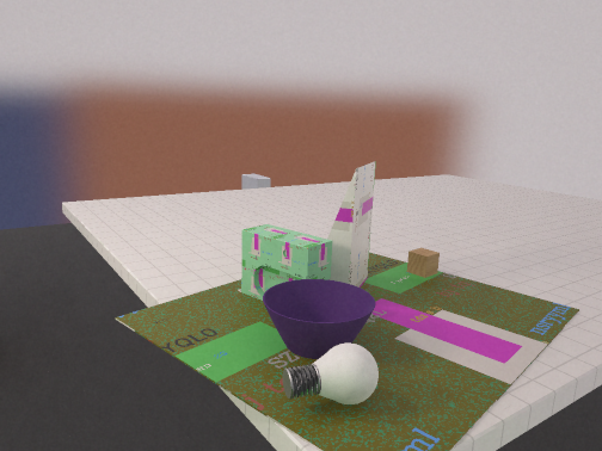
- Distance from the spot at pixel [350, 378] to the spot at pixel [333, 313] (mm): 166
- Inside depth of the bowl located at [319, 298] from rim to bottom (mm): 46
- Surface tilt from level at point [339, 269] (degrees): 90
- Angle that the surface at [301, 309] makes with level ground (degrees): 63
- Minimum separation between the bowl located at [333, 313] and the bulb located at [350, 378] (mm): 26
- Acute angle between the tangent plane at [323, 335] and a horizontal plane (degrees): 64
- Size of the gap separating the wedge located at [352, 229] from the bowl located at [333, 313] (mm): 62
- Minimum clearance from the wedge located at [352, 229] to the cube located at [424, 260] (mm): 79
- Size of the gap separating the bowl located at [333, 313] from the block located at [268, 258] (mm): 6
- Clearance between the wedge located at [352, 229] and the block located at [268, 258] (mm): 6
